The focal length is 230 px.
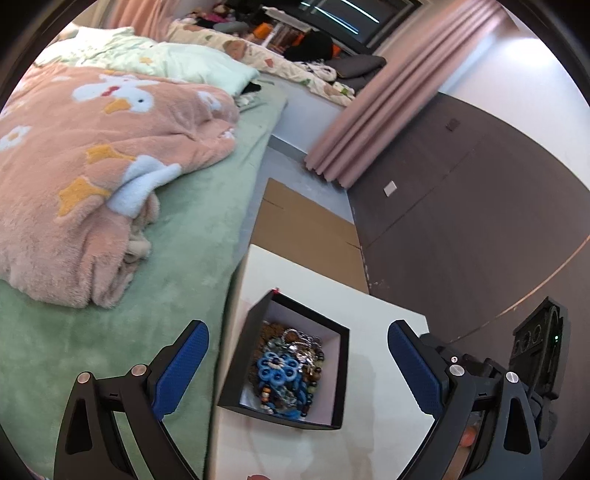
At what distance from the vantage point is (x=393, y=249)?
1.124m

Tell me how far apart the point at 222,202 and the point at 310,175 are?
1.413 meters

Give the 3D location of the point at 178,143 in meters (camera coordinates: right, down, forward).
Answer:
(-0.190, -0.181, 0.296)

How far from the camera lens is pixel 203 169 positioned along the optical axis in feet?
1.170

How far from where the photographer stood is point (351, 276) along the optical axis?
46.21 inches

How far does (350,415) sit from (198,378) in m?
0.193

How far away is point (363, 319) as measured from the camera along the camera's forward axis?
355 mm

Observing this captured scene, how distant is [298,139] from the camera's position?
1.548m

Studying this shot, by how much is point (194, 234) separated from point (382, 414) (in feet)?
1.205

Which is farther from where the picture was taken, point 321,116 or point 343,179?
point 343,179

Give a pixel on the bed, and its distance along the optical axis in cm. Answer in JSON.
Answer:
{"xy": [177, 236], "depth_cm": 25.4}

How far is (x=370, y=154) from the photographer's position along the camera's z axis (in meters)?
1.458

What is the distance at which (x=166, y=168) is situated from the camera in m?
0.239

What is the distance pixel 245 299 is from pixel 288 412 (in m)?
0.137

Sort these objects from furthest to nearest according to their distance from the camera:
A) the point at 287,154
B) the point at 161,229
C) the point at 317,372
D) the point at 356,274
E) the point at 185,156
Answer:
the point at 287,154 → the point at 356,274 → the point at 185,156 → the point at 161,229 → the point at 317,372

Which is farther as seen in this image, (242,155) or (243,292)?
(242,155)

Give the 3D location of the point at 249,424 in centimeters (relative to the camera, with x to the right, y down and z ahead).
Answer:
(-4.6, 16.2, 17.2)

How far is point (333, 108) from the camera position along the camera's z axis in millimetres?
1340
